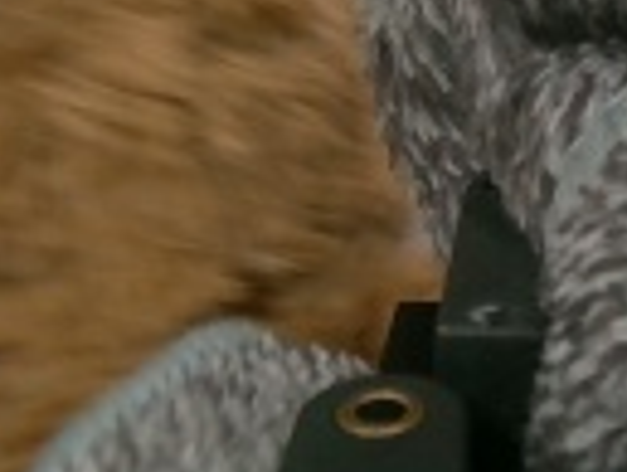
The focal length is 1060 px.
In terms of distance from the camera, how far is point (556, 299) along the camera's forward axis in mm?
76

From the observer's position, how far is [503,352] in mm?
76

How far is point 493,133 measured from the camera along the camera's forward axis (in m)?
0.093

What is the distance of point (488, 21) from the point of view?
0.098 metres

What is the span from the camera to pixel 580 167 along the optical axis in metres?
0.082

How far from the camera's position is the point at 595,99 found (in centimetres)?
8.6

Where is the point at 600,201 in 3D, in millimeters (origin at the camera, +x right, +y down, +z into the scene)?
(22, -2, 77)

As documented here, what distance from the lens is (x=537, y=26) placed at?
0.319 ft

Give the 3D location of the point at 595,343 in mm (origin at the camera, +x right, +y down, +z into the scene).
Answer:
(19, 7, 71)

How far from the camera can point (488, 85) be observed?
95 millimetres

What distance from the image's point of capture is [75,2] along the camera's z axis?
15.1cm

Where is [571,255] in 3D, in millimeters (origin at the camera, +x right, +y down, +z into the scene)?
(19, 2, 77)
